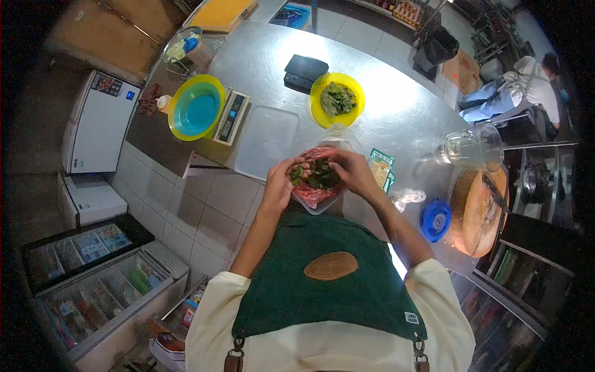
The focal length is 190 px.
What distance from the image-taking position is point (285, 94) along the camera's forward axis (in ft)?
1.911

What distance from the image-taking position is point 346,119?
0.562m

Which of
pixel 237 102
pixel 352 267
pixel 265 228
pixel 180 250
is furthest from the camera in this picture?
pixel 180 250

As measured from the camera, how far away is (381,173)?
1.839ft

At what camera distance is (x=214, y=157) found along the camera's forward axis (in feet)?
2.356

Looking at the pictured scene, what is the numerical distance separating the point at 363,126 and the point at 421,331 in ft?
1.840

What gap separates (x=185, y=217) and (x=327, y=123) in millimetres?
1611

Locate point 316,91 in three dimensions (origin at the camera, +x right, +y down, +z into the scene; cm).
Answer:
(6.4, -30.7, 55.2)

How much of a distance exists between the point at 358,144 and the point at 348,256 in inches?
15.24

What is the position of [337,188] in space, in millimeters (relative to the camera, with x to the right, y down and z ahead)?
(119, 3, 549)

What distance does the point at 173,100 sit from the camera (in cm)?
50.1

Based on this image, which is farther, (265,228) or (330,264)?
(265,228)

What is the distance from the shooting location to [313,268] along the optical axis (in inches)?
10.81

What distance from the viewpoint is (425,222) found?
545 mm

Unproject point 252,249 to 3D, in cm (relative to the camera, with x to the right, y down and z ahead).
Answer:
(-10.1, 14.5, 41.7)

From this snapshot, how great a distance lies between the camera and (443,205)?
549 millimetres

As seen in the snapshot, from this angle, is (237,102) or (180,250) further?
(180,250)

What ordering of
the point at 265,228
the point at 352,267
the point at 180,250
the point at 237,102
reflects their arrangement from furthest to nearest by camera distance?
the point at 180,250, the point at 237,102, the point at 265,228, the point at 352,267

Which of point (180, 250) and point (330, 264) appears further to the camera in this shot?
point (180, 250)

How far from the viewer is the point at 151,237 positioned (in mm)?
1576

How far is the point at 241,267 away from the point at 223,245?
51.57 inches

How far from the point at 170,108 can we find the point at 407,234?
0.790m

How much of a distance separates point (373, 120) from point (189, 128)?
586 millimetres
